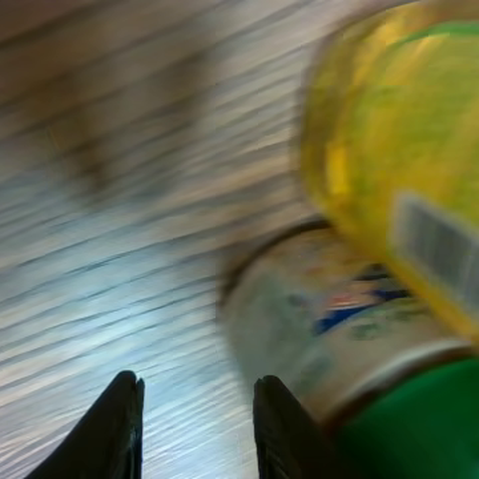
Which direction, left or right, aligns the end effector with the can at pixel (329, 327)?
right
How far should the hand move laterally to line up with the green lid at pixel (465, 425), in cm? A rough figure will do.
right: 5 cm
